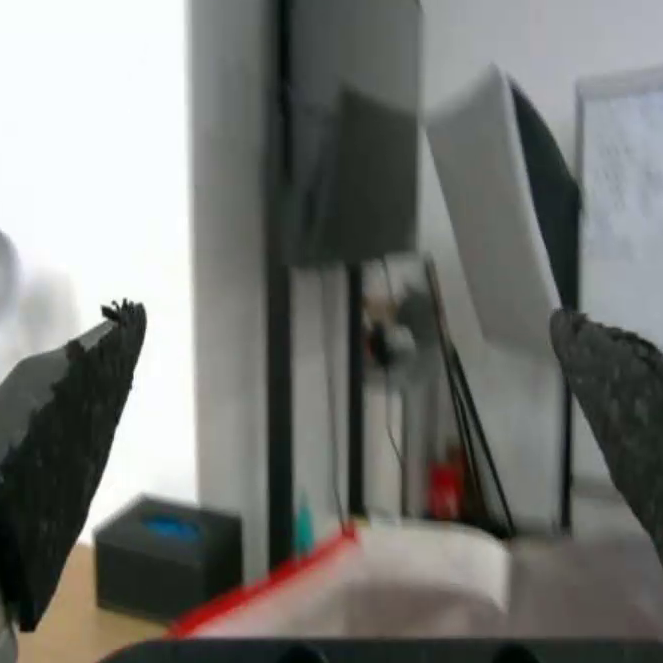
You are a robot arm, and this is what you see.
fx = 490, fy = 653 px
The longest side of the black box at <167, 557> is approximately 228 millimeters.
